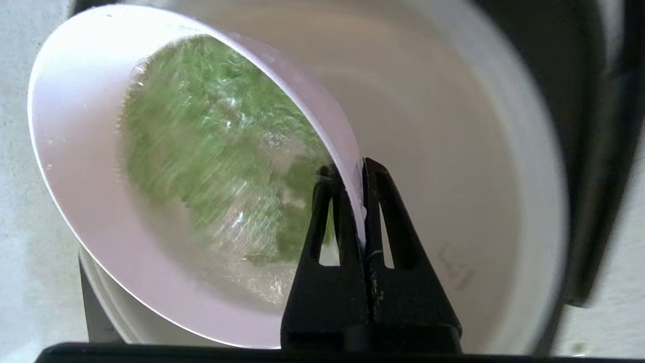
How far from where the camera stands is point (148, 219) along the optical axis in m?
0.19

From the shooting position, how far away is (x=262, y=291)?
189mm

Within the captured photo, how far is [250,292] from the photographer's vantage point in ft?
0.62
